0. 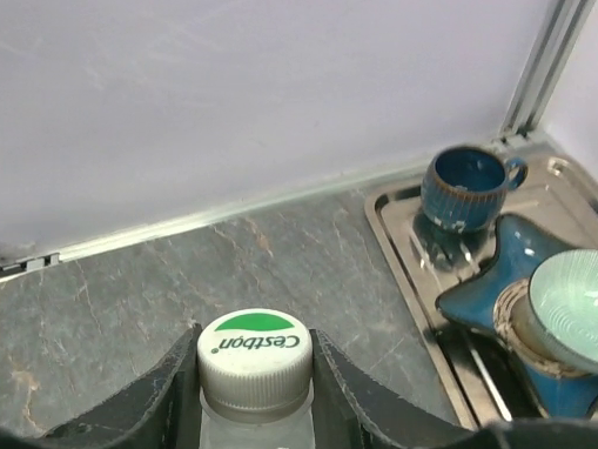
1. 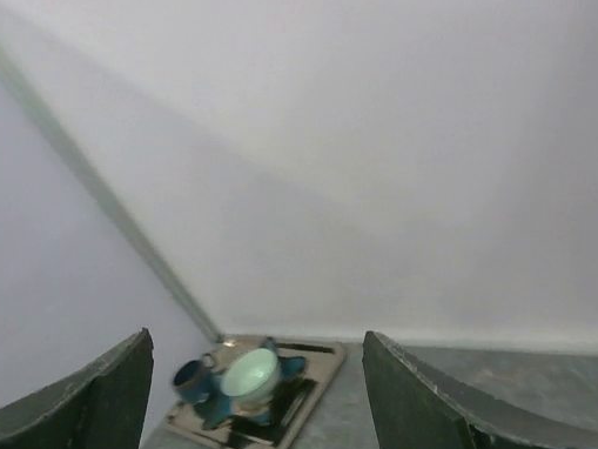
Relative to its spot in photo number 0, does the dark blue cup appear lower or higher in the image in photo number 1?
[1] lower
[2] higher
1
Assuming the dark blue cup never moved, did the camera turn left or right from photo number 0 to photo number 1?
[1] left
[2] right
2
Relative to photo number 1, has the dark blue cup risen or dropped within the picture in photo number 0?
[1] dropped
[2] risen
2
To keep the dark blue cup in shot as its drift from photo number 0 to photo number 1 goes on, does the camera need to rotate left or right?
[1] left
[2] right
1
